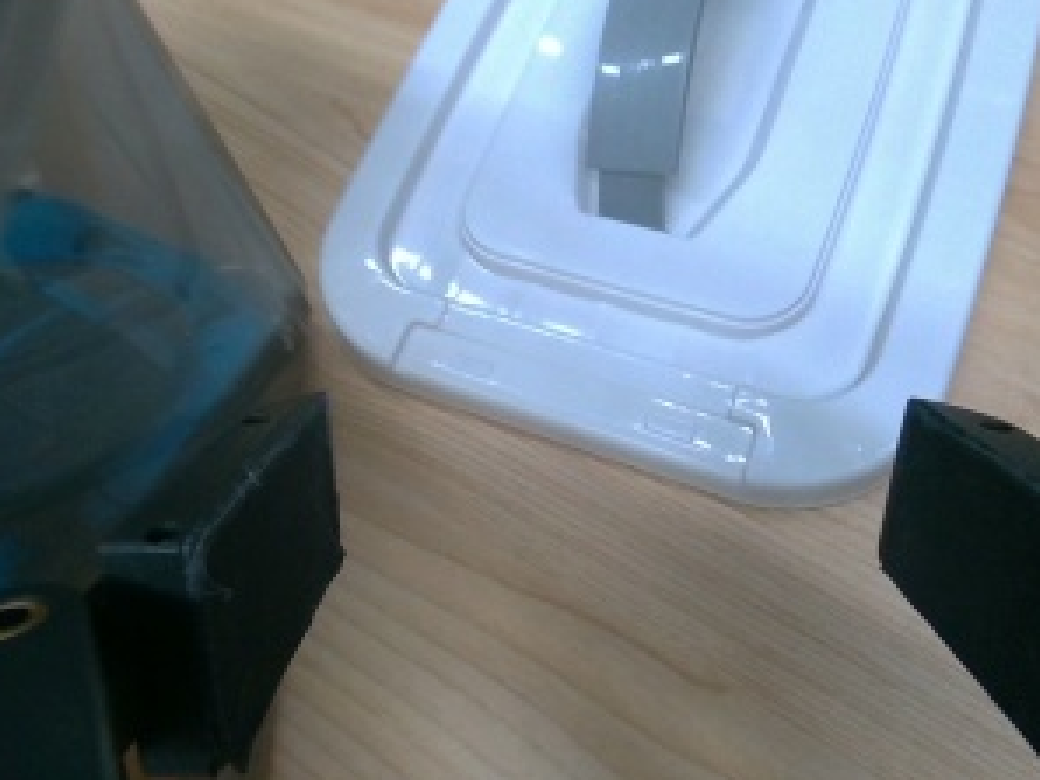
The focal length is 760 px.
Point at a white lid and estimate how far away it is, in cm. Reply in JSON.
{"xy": [719, 348], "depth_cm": 19.0}
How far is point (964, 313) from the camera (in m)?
0.183
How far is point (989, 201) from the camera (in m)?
0.192
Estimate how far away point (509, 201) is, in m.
0.215
